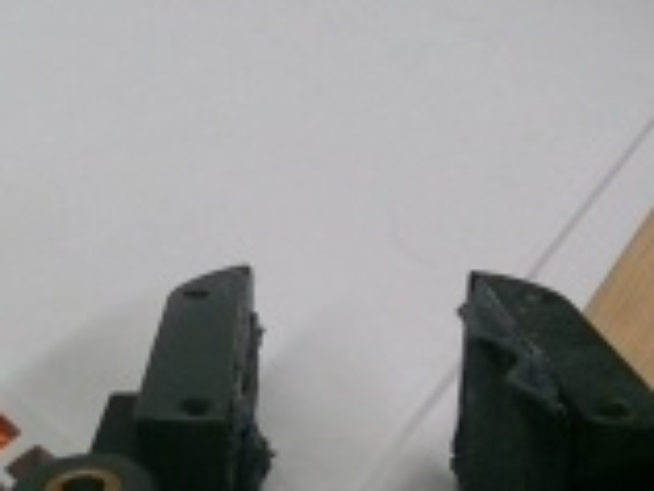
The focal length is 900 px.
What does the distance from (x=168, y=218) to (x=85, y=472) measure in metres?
0.068

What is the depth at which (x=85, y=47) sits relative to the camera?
15.8 cm

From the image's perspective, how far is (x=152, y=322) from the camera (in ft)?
0.372

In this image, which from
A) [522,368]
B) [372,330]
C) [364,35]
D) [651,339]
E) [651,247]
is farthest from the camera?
[651,247]

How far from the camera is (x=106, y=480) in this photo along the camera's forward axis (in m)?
0.068

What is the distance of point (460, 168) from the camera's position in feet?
0.536

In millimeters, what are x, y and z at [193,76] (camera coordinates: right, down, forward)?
(-24, -29, 161)

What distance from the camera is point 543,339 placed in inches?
3.34

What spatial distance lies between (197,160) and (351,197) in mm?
26

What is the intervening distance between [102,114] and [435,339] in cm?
6.4

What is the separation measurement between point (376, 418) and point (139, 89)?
0.073m

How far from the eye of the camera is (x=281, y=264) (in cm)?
13.3

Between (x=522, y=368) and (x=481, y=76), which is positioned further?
(x=481, y=76)

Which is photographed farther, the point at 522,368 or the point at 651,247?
the point at 651,247

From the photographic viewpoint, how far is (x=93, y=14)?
16.6cm

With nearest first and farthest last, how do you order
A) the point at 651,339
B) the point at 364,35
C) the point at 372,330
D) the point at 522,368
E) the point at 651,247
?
1. the point at 522,368
2. the point at 372,330
3. the point at 364,35
4. the point at 651,339
5. the point at 651,247

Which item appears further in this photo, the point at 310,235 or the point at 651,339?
the point at 651,339

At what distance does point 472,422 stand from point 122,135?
0.256 feet

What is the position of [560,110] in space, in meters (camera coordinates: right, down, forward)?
(0.046, -0.027, 0.188)

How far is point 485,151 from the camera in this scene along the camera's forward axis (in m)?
0.169

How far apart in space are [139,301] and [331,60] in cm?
8.0

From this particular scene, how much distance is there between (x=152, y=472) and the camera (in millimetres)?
71

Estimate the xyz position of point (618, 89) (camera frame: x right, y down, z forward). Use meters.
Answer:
(0.062, -0.033, 0.201)
